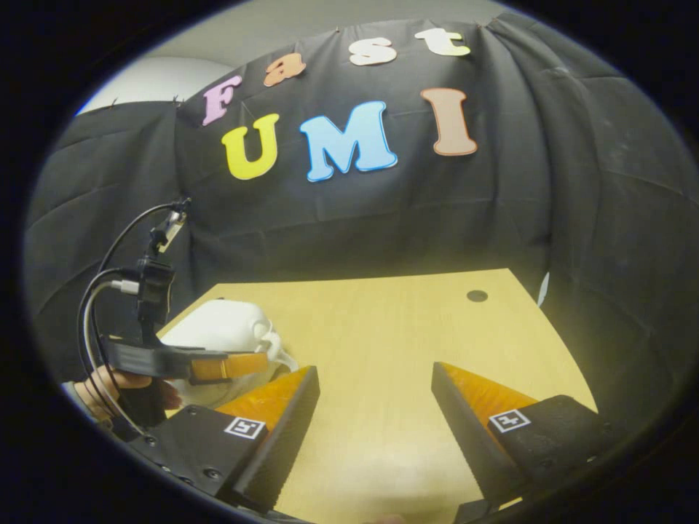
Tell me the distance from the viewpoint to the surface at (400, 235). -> Approximately 78.9 centimetres.
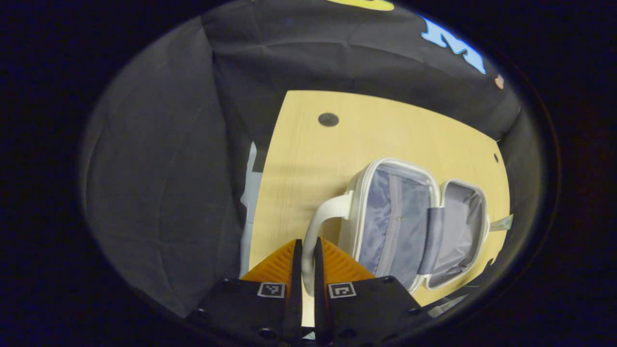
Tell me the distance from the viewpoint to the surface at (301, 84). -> Approximately 64.9 centimetres.
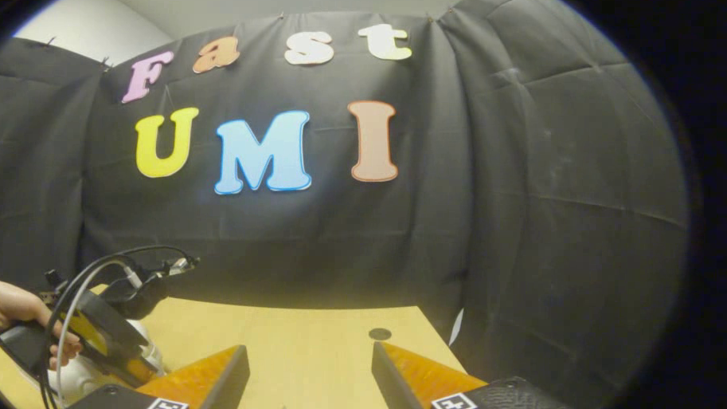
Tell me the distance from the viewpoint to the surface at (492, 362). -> Approximately 56.4 centimetres.
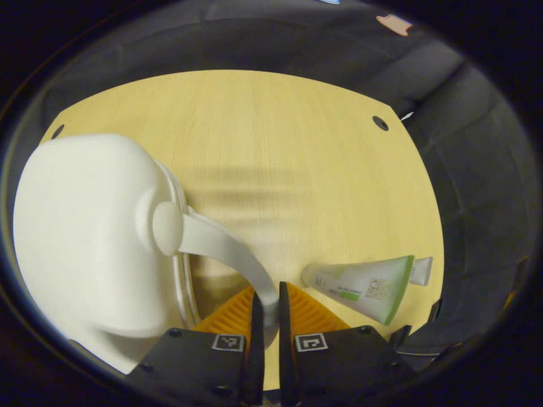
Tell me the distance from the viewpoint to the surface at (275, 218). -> Approximately 22.6 centimetres.
